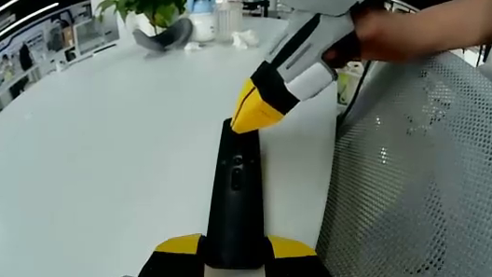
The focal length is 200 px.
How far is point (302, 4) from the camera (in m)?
0.112
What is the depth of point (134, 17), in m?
0.495
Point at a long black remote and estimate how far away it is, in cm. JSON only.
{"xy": [234, 242], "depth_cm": 11.2}
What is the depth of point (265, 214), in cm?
14.0
